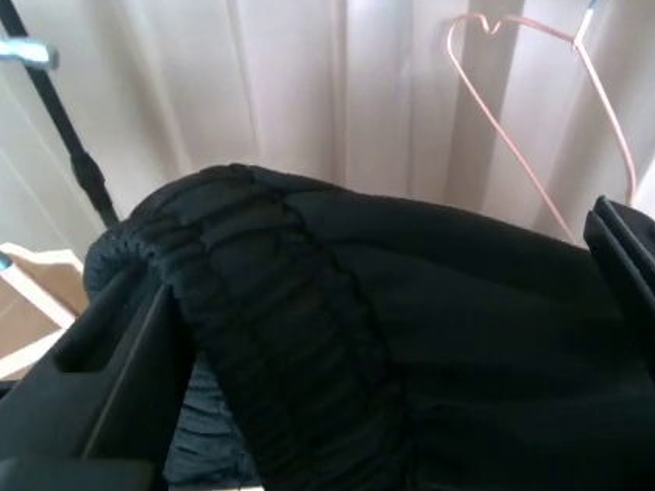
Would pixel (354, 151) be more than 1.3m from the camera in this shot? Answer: no
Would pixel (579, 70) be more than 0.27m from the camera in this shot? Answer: yes
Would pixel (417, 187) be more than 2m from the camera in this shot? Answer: no
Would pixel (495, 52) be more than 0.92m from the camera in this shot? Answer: no
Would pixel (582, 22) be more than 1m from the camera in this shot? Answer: no
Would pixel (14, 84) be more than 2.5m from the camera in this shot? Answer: no
